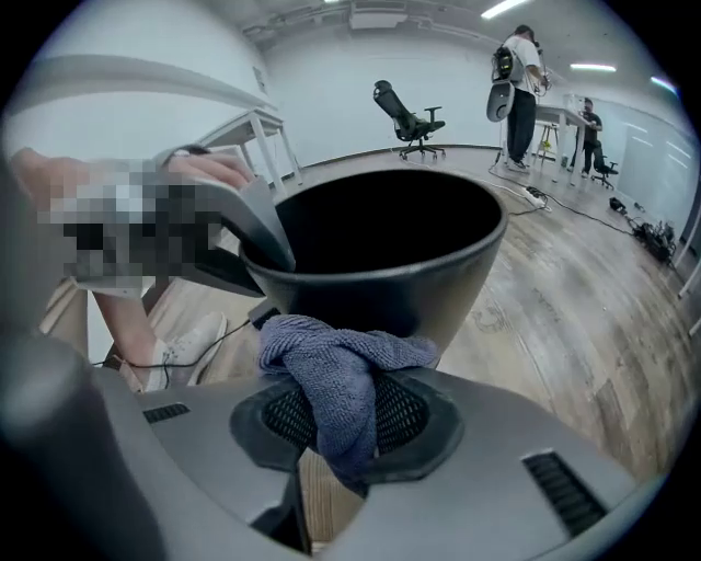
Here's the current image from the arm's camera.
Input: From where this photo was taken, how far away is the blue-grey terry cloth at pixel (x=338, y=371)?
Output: Roughly 7.0cm from the viewpoint.
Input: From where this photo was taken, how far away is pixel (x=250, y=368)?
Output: Roughly 29.2cm from the viewpoint.
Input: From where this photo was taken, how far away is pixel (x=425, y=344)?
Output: Roughly 9.2cm from the viewpoint.
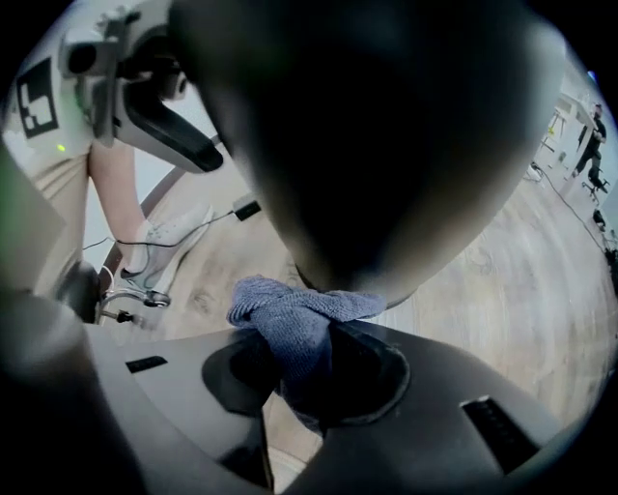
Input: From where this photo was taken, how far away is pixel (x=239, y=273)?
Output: Roughly 25.9cm from the viewpoint.
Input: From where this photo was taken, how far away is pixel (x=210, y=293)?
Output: Roughly 24.8cm from the viewpoint.
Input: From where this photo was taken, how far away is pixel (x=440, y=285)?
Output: Roughly 16.8cm from the viewpoint.
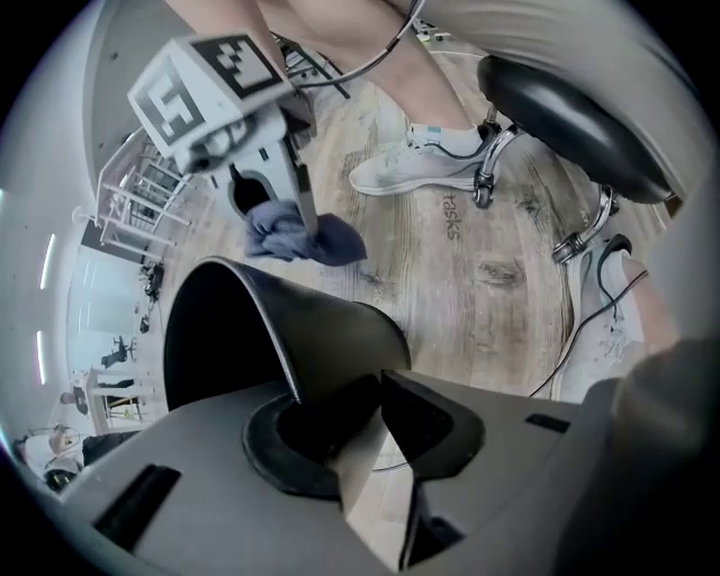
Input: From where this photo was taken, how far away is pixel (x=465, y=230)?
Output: Roughly 27.3cm from the viewpoint.
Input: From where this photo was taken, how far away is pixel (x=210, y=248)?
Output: Roughly 63.8cm from the viewpoint.
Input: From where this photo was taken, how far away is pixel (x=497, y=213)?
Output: Roughly 25.4cm from the viewpoint.
